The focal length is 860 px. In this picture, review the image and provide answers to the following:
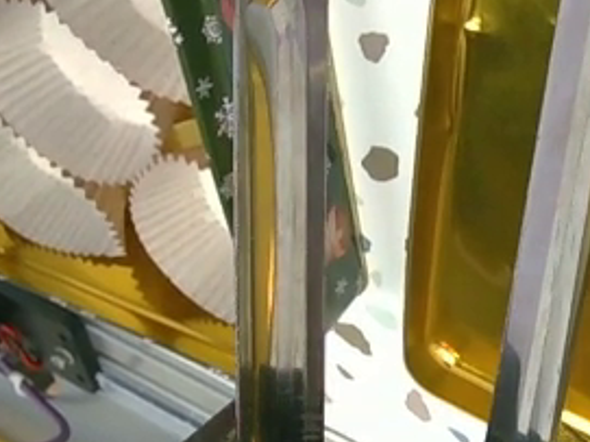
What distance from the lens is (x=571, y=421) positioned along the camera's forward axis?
28.7 centimetres

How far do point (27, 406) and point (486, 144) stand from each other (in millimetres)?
508

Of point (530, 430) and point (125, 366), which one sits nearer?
point (530, 430)

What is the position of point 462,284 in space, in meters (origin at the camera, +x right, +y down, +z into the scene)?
(0.055, 0.021, 0.279)

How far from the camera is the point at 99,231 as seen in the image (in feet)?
1.14

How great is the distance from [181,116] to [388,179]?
0.07 metres

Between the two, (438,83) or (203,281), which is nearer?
(438,83)

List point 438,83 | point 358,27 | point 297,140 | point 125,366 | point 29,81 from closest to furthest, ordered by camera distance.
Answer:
1. point 297,140
2. point 438,83
3. point 358,27
4. point 29,81
5. point 125,366

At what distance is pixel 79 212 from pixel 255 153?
0.882 ft

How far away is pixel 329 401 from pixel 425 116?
0.652ft

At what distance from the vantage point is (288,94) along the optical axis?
0.09 metres

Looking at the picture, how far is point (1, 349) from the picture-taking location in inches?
22.82

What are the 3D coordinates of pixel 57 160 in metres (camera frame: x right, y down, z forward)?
(-0.084, -0.021, 0.321)

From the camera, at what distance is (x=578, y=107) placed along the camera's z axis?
8.1 cm

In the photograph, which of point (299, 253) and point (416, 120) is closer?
point (299, 253)

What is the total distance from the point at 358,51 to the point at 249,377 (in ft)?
0.55

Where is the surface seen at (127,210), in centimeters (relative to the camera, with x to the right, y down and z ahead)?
(-6.1, -0.3, 32.6)

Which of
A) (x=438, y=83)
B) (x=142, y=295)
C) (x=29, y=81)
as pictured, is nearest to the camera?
(x=438, y=83)

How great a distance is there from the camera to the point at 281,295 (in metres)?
0.09

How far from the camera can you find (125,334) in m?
0.48

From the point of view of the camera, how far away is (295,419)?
0.10 metres

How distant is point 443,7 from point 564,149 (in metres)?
0.13

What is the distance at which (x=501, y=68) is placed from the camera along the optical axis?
0.22 meters
